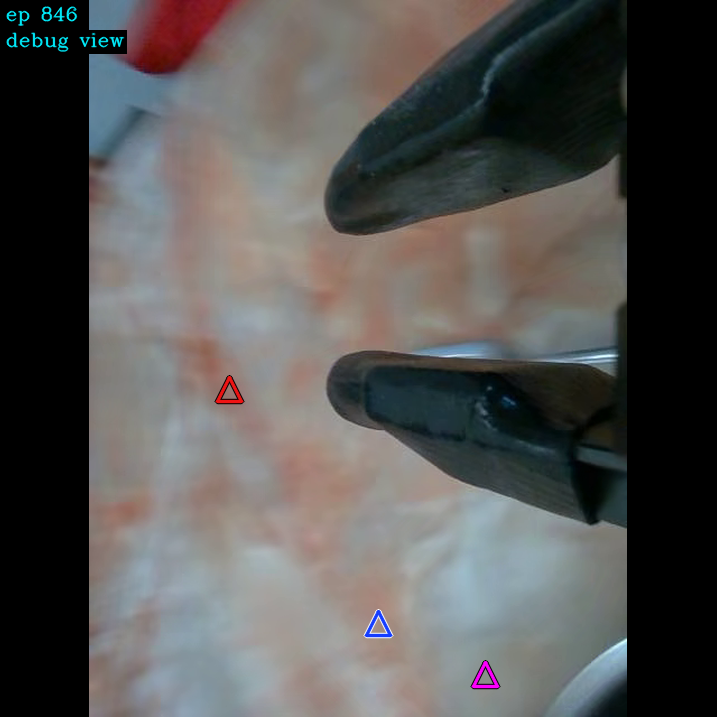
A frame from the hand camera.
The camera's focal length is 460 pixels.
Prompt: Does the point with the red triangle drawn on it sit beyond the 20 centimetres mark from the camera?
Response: yep

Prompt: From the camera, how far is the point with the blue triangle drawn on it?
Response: 21 centimetres

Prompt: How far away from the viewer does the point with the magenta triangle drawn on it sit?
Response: 17 centimetres

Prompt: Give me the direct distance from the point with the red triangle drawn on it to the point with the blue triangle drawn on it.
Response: 17 centimetres

